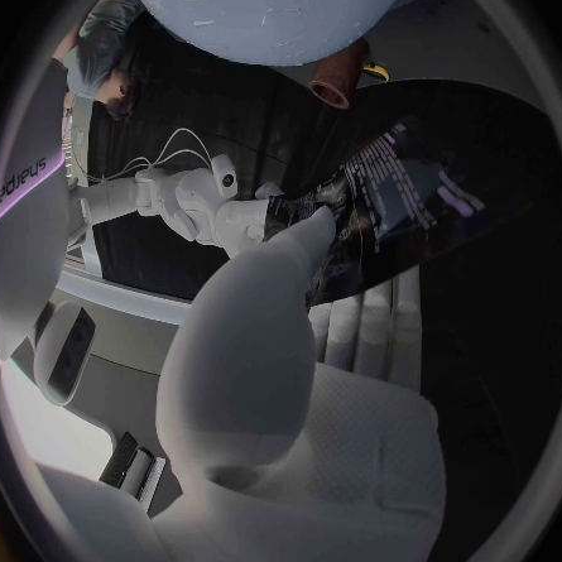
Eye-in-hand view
What's the depth of the spot at pixel column 155, row 306 in this frame (cm)? Just the number.
=> 141
If I drew a straight line from the spot at pixel column 185, row 120 to the spot at pixel column 190, row 109, how long would it be (cm)? Just the number.
=> 6
Depth of the spot at pixel column 289, row 135 from the viewer (cm)? Just the number.
=> 95
Say the depth of the spot at pixel column 190, row 109. Measure in cm. Just the number.
=> 74
What's the distance from my viewpoint to the spot at pixel column 277, row 154 (cm)? Just the number.
=> 101
